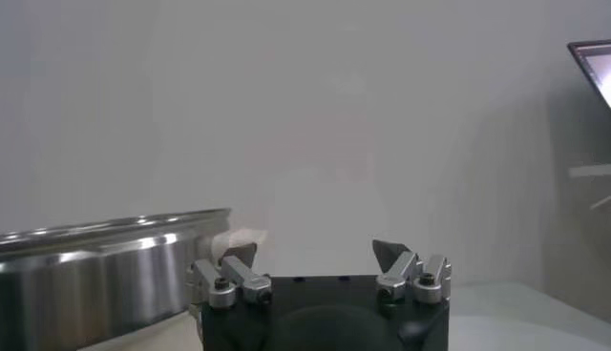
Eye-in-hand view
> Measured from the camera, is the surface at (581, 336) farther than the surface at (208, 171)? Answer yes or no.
no
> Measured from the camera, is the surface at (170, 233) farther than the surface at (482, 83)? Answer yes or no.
no
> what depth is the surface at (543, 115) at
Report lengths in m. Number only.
0.599
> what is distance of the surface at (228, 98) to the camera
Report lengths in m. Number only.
0.586
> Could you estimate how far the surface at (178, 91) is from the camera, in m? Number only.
0.582
